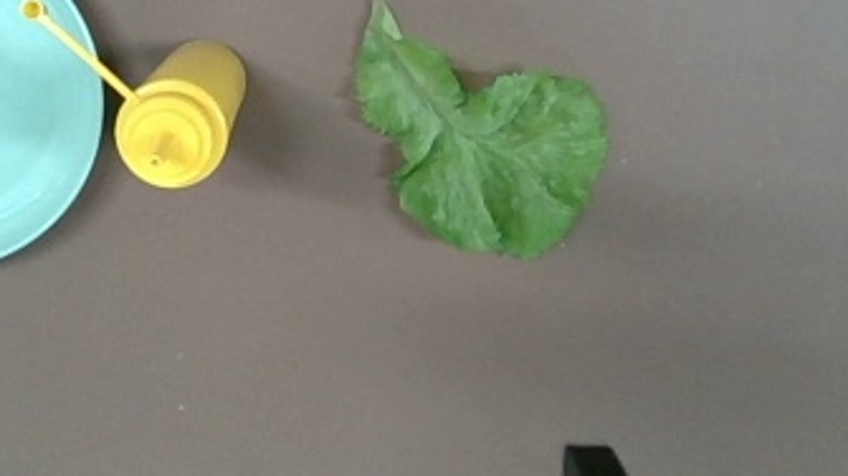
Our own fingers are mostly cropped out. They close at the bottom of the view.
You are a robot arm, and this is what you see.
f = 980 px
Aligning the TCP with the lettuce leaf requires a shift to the right.
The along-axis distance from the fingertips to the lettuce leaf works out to 394 mm.
